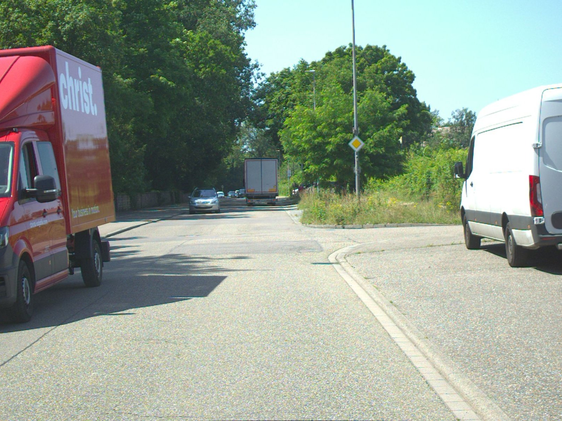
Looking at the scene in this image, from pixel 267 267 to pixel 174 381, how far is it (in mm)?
11858

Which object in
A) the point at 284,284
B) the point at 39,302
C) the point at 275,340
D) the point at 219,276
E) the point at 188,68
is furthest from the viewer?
the point at 188,68

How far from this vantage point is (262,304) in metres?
14.7

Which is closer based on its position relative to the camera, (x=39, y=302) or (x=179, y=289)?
(x=39, y=302)

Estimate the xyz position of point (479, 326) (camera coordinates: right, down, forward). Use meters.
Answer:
(1.97, 1.14, 11.94)

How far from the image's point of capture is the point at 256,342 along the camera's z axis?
36.8 ft

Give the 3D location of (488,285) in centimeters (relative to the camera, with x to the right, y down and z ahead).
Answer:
(273, 97, 1581)

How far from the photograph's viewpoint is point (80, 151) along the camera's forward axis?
1624cm

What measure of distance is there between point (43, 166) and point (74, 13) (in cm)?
4575

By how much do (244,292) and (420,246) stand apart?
8.96 metres

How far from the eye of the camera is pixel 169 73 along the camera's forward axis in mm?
74687

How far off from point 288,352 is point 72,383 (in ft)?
7.51

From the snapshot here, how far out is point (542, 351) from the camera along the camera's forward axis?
10100 mm

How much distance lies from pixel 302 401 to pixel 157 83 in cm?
6736

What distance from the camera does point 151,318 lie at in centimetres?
1334

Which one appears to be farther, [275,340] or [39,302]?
[39,302]

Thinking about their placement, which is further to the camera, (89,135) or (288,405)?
(89,135)

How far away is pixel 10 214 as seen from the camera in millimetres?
13372

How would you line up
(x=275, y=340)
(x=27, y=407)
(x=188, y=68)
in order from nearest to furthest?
1. (x=27, y=407)
2. (x=275, y=340)
3. (x=188, y=68)

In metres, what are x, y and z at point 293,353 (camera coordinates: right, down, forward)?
(0.11, 1.25, 10.58)

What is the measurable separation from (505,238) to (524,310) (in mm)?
7045

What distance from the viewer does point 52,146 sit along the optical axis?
15.4 meters

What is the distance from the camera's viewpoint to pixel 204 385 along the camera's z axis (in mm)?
8969
